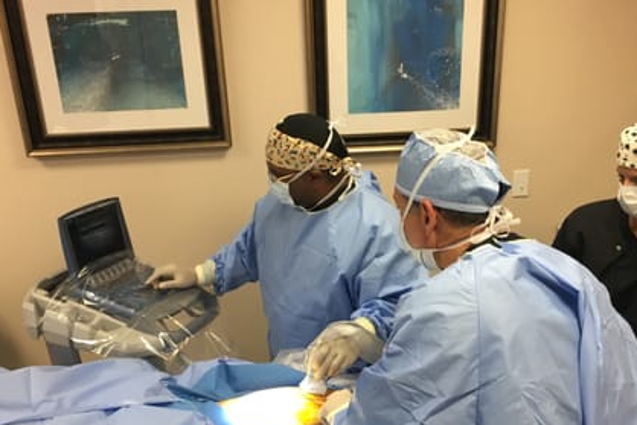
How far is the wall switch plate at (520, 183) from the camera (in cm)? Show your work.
Edges: (521, 168), (519, 198)
Physical size ≈ 10.2 cm
Size in pixels = √((521 - 519)² + (198 - 168)²) = 30 px
Focal length ≈ 670 px
Distance from the camera = focal length × physical size / size in pixels = 670 × 10.2 / 30 = 227.8 cm
